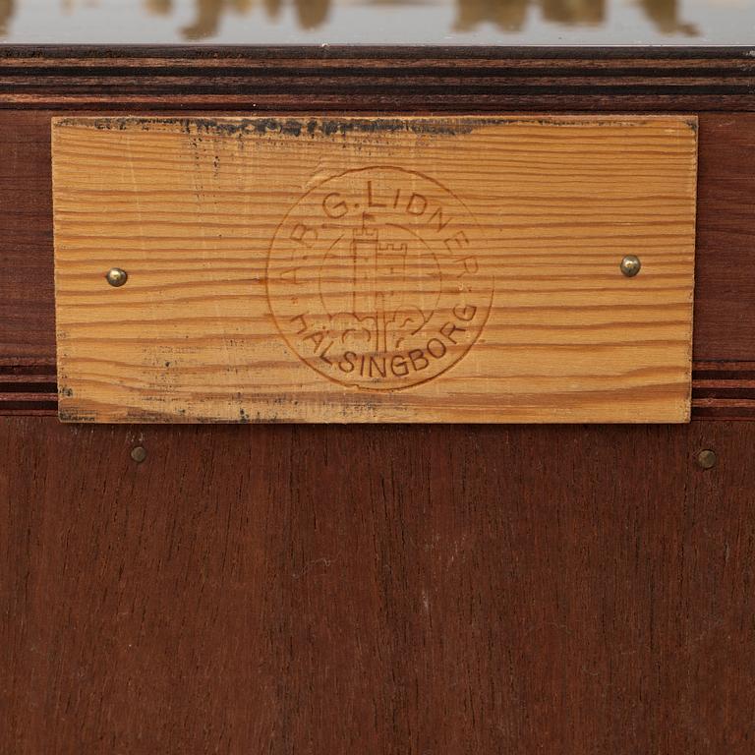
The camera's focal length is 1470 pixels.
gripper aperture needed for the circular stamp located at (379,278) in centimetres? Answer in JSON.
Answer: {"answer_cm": 4.3}
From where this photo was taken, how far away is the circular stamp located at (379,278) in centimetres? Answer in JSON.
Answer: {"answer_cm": 28.0}
